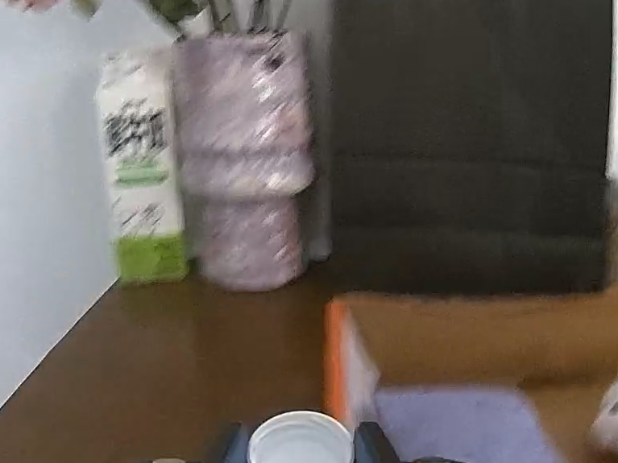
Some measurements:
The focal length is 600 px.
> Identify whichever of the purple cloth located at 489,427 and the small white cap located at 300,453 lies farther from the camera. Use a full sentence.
Comparing how far the purple cloth located at 489,427 and the small white cap located at 300,453 are from the camera, the farther is the purple cloth.
